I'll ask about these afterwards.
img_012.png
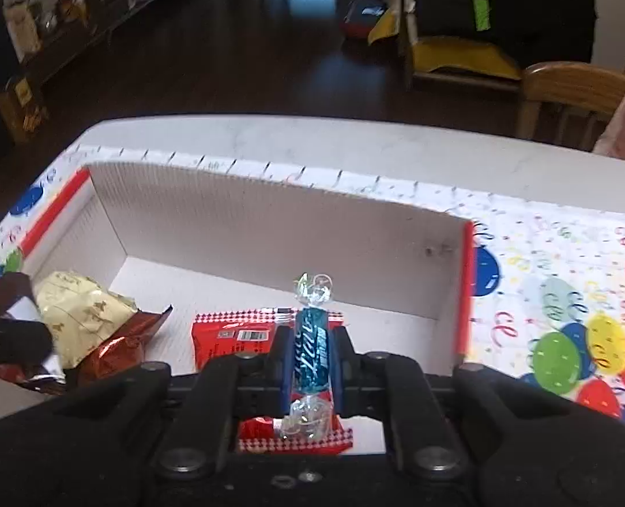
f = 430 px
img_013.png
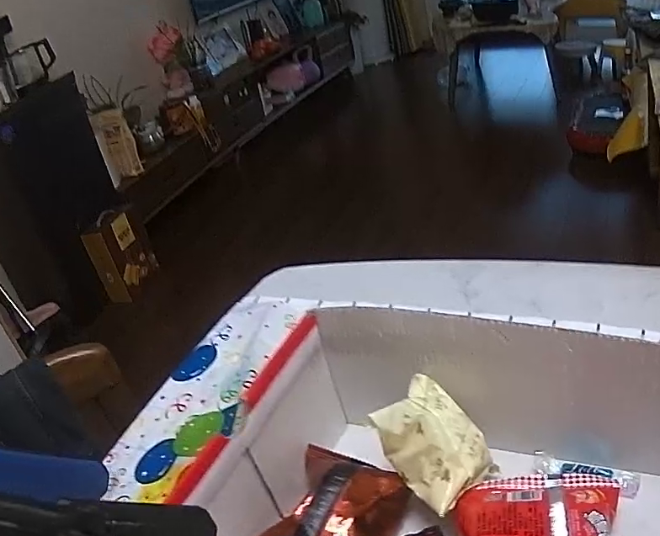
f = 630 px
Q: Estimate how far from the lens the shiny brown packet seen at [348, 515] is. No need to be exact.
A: approx. 34 cm
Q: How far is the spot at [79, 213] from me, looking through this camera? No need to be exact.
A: approx. 232 cm
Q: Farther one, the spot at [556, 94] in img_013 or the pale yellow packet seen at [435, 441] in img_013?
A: the spot at [556, 94] in img_013
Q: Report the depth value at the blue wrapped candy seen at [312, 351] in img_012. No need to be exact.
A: approx. 13 cm
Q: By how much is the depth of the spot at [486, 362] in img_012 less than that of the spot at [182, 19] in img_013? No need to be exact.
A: 299 cm
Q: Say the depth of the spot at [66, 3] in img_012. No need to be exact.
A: approx. 216 cm
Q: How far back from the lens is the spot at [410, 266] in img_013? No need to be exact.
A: approx. 64 cm
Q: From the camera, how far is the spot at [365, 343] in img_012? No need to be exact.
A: approx. 31 cm
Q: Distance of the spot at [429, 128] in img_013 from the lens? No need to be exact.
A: approx. 315 cm
